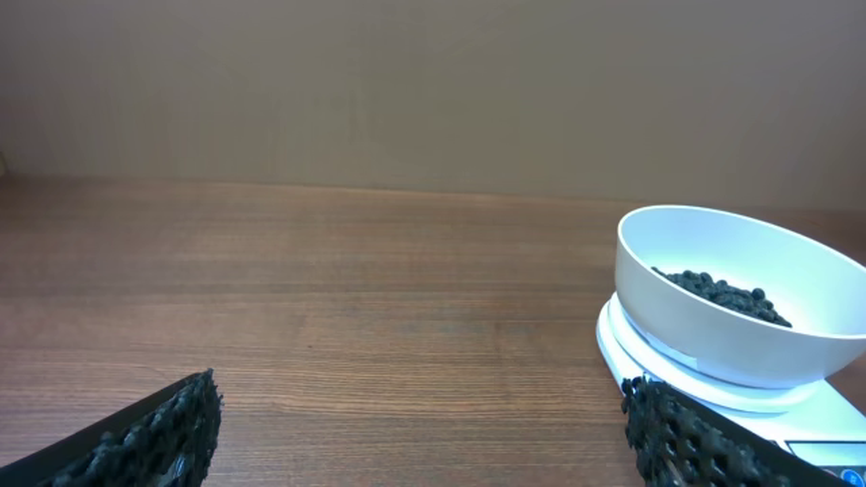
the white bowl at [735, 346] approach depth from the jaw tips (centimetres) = 12.7
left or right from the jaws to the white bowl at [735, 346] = right
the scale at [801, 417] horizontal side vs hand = right
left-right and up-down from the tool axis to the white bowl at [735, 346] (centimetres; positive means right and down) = (17.2, 9.0)
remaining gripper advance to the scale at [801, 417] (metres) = 0.133
